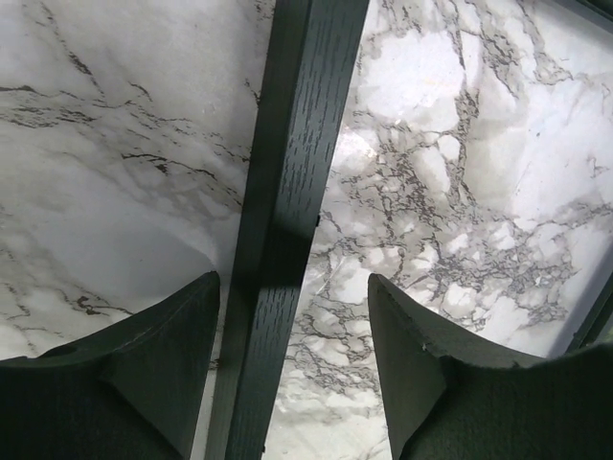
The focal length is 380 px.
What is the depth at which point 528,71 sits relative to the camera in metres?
0.182

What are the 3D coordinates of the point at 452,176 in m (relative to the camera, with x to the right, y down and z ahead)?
(0.072, -0.029, 0.190)

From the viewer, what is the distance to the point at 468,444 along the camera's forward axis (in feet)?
0.200

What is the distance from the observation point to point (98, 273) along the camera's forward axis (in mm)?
130

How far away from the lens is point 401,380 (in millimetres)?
94

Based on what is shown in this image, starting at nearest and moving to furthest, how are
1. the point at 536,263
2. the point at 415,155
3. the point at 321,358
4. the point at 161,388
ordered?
the point at 161,388
the point at 415,155
the point at 321,358
the point at 536,263

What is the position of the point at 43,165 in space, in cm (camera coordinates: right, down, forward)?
(-7.8, -2.0, 10.9)

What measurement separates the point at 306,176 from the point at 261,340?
0.066 metres

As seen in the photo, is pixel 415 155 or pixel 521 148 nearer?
pixel 415 155

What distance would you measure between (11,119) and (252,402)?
13.0 cm

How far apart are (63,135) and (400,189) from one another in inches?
5.27

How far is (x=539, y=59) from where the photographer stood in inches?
7.17

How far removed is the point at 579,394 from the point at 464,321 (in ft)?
0.778

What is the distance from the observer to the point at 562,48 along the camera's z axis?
7.30 inches

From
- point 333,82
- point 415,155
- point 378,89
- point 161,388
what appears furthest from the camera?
point 415,155

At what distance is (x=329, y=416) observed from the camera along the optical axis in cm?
23.2

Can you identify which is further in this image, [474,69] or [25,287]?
[474,69]

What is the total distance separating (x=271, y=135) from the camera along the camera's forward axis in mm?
121

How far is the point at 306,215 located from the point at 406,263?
0.308 feet

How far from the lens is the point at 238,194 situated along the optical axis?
141 mm

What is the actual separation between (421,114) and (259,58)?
77mm

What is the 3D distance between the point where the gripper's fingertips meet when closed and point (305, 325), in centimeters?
4.7

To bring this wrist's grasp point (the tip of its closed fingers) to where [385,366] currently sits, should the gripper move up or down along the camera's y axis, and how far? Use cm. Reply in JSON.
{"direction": "down", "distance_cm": 2.1}

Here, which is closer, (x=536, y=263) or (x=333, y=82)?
(x=333, y=82)

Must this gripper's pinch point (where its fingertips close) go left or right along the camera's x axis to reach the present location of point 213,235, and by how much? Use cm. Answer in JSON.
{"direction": "left", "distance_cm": 3.0}

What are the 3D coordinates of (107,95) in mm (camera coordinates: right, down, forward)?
(-59, -41, 109)

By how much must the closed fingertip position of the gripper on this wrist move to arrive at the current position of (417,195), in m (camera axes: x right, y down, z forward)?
(0.059, -0.038, 0.035)
